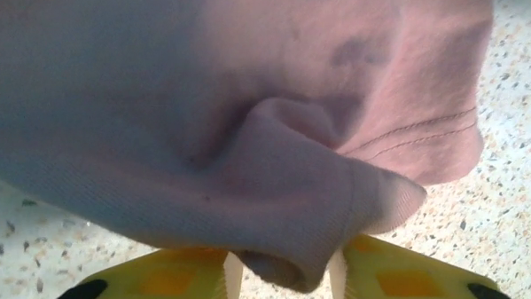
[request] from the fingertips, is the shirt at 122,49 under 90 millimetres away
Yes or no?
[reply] Yes.
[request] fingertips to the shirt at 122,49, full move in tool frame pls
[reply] Left by 47 millimetres, then up by 46 millimetres, then forward by 29 millimetres.
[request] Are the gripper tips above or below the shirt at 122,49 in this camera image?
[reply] Below.
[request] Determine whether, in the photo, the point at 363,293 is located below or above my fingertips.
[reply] Below.
